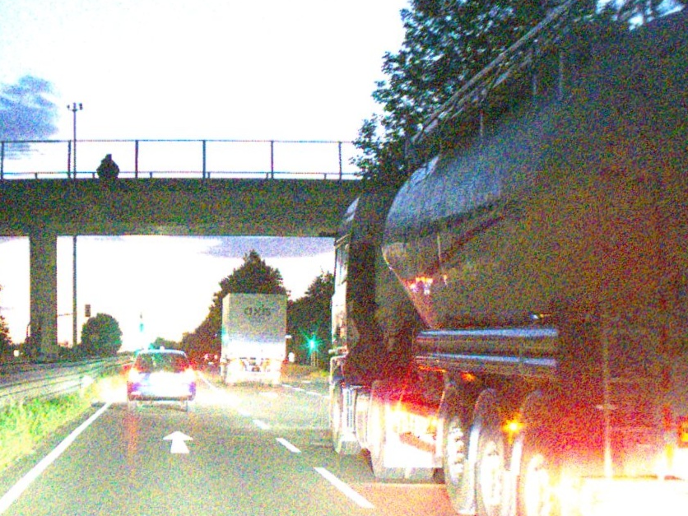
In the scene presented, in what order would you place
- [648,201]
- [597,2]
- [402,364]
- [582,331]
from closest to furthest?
[648,201] < [597,2] < [582,331] < [402,364]

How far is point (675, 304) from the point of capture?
27.7 ft

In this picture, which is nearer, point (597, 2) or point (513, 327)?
point (597, 2)

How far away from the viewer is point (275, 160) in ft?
117

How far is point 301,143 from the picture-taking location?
117 feet

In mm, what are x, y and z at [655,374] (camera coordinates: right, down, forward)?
(1884, 681, 8327)

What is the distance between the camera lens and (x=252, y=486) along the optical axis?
14118mm

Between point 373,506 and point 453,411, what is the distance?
4.19ft

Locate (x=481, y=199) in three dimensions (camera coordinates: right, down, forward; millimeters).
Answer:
(1123, -453, 11237)

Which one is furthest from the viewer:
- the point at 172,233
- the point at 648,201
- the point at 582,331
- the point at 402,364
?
the point at 172,233

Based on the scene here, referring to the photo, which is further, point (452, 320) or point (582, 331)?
point (452, 320)

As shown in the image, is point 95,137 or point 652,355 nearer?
point 652,355

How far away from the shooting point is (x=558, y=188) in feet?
29.9

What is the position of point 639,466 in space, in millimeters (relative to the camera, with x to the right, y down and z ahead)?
(1745, 1182, 8085)

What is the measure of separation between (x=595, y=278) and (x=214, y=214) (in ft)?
90.9

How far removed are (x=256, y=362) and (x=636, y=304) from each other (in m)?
49.4

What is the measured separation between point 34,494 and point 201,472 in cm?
291

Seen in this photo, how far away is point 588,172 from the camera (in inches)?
342

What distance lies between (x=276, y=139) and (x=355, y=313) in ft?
59.1

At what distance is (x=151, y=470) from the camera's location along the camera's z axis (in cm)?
1576

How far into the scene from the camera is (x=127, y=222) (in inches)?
1452

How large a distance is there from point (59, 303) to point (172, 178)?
262 inches

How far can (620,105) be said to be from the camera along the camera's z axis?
8.54 metres
